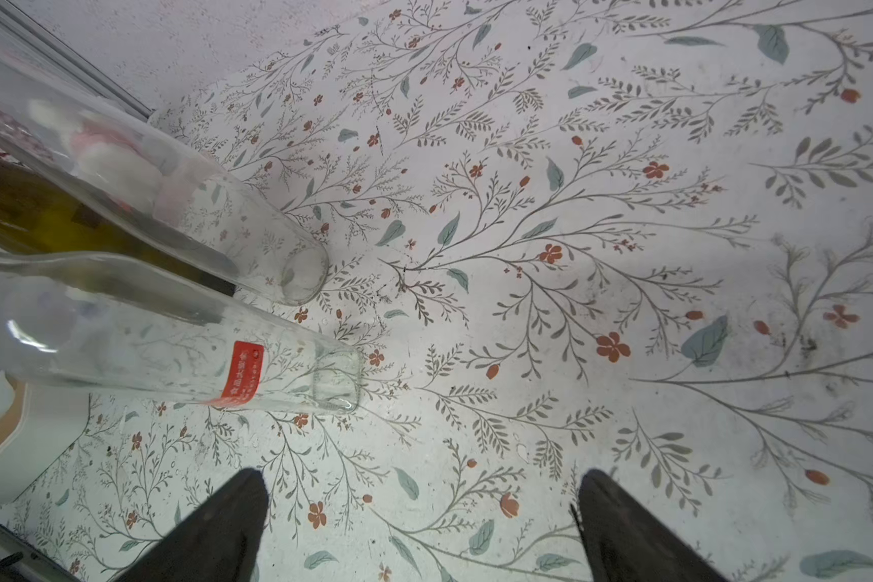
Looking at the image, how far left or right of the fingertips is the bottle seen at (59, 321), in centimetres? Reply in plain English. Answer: The left-right offset of the bottle seen at (59, 321) with respect to the end effector is 15.1 centimetres left.
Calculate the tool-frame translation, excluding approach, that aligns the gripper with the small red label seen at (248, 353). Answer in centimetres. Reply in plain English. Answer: The sideways and vertical offset from the gripper's axis to the small red label seen at (248, 353) is 10.3 centimetres left and 2.9 centimetres down.
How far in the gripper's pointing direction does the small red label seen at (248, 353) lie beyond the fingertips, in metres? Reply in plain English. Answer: The along-axis distance from the fingertips to the small red label seen at (248, 353) works out to 0.102 metres.
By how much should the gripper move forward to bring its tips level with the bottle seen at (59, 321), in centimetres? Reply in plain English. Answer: Looking down the gripper's axis, the fingertips are behind the bottle seen at (59, 321) by 5.7 centimetres.
